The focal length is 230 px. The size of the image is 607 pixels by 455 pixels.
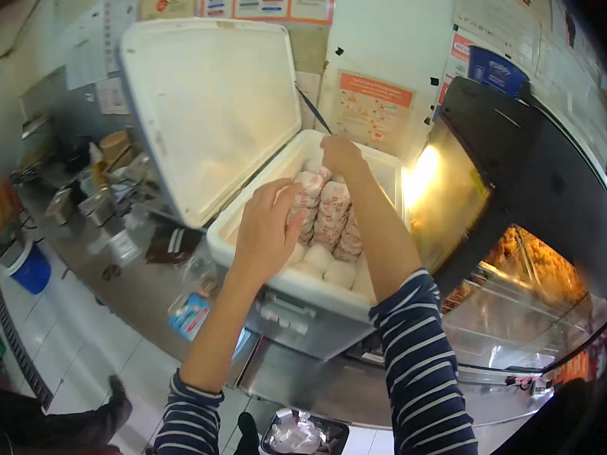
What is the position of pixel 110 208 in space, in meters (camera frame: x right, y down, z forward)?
(-0.742, -0.072, 0.676)

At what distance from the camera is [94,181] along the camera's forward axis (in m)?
0.67

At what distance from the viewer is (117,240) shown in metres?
0.64

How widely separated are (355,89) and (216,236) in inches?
20.82

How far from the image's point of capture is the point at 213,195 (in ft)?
1.17

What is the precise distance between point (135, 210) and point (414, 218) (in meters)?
0.96

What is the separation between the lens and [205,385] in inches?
9.05

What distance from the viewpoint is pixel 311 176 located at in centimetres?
61.2

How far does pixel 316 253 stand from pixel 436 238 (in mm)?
304

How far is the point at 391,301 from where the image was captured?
0.760 feet

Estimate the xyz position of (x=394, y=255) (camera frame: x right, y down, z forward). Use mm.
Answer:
(112, 34, 271)

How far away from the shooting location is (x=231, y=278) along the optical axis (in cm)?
26.7

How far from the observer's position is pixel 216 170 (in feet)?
1.16

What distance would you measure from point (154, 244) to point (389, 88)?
0.87m

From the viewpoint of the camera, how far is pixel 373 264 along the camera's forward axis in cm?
27.8

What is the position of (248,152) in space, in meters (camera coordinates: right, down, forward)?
(-0.105, -0.147, 0.432)

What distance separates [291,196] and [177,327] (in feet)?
1.59

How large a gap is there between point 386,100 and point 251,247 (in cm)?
55.7
